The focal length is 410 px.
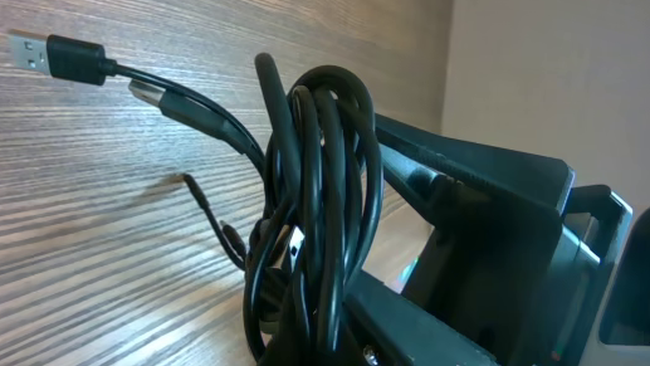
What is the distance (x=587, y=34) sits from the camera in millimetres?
738

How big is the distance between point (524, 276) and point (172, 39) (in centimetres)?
24.6

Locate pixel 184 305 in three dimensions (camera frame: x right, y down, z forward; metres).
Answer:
(-0.107, 0.093, 0.305)

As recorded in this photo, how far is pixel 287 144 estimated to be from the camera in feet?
0.327

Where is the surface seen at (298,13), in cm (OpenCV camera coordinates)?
(-2.5, -15.8, 38.4)

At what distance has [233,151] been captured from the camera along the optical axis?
33.0 centimetres

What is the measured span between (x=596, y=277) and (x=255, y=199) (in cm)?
27.9

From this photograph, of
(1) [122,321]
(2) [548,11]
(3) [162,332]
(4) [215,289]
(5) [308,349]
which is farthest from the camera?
(2) [548,11]

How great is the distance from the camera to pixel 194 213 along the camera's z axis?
30.2cm

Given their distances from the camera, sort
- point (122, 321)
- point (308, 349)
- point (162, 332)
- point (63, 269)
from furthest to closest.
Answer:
point (162, 332) → point (122, 321) → point (63, 269) → point (308, 349)

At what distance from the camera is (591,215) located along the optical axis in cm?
14.3

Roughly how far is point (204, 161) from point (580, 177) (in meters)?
0.752

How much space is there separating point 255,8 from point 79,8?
0.149 m

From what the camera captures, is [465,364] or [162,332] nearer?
[465,364]

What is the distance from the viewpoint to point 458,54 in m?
0.852

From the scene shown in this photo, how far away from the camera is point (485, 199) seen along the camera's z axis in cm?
14.7

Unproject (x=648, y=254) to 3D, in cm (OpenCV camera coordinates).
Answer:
(8.1, 1.8, 10.2)

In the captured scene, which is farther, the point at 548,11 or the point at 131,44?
the point at 548,11

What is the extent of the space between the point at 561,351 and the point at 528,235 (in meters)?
0.037

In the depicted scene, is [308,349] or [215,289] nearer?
[308,349]

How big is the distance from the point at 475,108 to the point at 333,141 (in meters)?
0.825

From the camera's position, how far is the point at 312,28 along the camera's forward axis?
0.409 m

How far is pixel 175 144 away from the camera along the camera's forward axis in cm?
27.9
